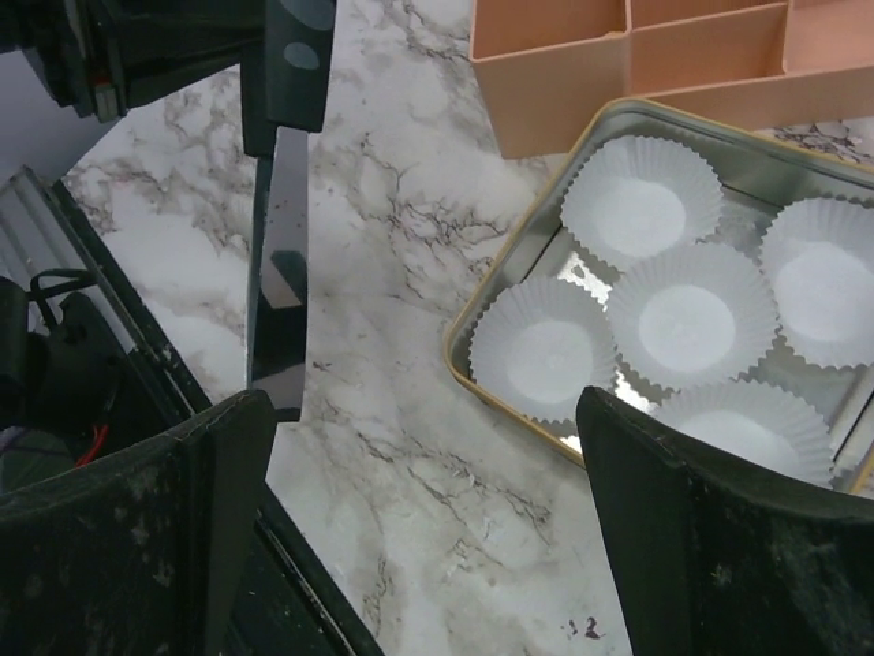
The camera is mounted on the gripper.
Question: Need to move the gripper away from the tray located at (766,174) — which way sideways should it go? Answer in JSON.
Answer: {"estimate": "left"}

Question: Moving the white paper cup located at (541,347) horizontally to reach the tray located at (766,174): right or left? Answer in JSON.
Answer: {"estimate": "right"}

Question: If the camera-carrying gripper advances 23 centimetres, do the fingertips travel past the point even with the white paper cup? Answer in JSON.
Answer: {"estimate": true}

